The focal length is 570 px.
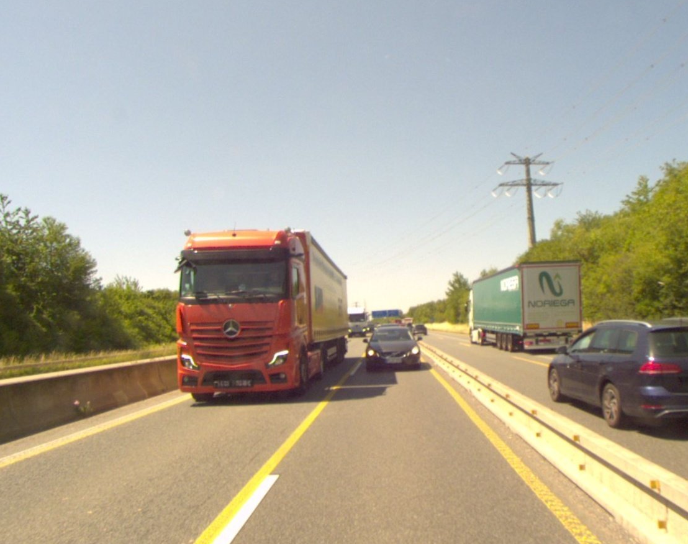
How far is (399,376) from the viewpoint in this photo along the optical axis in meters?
17.3

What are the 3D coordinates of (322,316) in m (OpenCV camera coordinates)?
(-0.54, 1.38, 16.82)

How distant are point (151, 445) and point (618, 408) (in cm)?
664

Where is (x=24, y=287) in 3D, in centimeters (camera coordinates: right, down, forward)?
(-2729, 163, 5157)

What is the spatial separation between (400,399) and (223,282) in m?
5.17

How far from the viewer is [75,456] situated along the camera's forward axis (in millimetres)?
8017

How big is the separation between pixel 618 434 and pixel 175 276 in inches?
359

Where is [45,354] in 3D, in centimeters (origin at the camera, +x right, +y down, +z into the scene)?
(-2465, 716, 4903)

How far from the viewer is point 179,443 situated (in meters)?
8.59

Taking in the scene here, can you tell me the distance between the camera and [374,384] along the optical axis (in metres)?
15.2

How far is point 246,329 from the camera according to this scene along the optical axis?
1168 centimetres

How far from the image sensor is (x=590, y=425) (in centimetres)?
788

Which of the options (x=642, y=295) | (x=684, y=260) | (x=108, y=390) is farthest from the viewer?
(x=642, y=295)

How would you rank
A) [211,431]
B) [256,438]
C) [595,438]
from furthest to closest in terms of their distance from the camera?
1. [211,431]
2. [256,438]
3. [595,438]

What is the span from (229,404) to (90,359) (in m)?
38.5

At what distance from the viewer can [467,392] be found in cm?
1189

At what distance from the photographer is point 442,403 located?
11319 mm

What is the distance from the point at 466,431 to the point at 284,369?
462 cm

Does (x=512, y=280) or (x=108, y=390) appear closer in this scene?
(x=108, y=390)

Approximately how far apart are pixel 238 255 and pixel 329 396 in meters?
3.86

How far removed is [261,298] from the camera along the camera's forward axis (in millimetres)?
11792

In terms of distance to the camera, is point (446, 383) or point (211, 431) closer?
point (211, 431)

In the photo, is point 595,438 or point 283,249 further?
point 283,249
